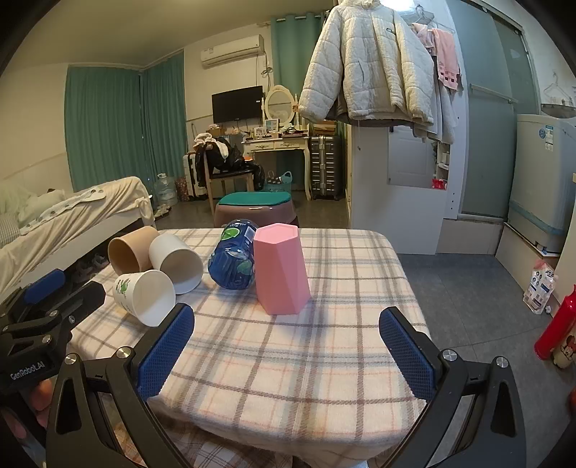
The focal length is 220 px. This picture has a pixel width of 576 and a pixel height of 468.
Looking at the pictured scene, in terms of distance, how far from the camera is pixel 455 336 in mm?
674

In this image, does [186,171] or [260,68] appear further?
[186,171]

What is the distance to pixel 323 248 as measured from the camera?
0.395 metres

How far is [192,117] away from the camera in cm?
268.5

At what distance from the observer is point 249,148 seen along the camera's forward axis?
2.332m

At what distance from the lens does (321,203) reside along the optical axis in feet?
7.644

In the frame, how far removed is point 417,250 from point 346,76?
1.109m

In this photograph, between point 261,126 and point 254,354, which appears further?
point 261,126

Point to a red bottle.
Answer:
(554, 327)

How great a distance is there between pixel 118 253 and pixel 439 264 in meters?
1.515

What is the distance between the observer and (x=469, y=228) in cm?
112.7

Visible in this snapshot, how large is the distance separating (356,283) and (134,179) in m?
1.857

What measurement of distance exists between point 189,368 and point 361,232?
0.388 metres

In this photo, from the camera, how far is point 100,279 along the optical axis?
1.076 feet

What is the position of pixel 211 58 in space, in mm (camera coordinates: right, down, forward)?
(-1032, -2460, 2081)

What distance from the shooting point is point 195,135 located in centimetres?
280.4

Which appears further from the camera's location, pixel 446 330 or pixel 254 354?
pixel 446 330

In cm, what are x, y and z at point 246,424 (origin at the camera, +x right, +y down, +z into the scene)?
(-3.5, 15.1, 13.5)
